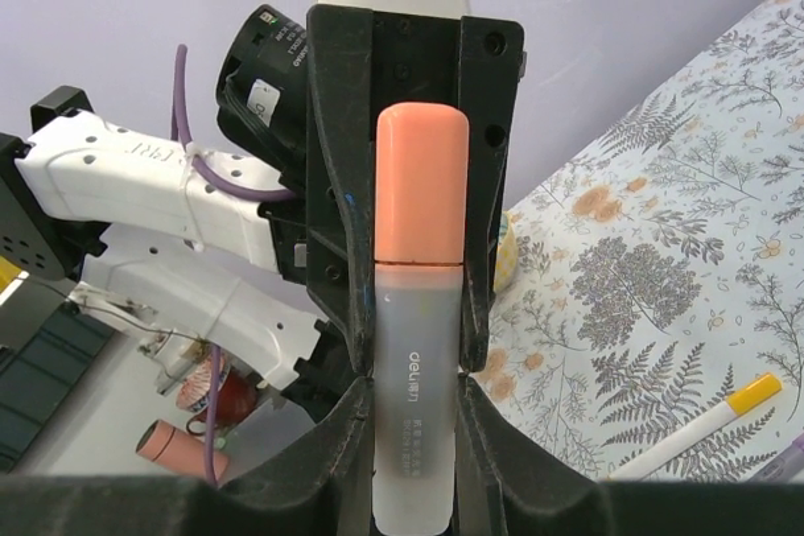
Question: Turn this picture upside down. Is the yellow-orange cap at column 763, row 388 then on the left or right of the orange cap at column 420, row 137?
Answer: Left

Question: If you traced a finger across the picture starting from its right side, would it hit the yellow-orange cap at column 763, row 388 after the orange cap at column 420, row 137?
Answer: No

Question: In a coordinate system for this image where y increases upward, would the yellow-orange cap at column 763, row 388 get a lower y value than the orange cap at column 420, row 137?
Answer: Yes

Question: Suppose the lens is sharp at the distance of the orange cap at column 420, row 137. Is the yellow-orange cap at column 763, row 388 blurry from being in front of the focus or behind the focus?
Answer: Behind the focus

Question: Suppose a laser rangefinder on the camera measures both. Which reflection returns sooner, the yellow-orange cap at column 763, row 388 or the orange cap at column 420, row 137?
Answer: The orange cap

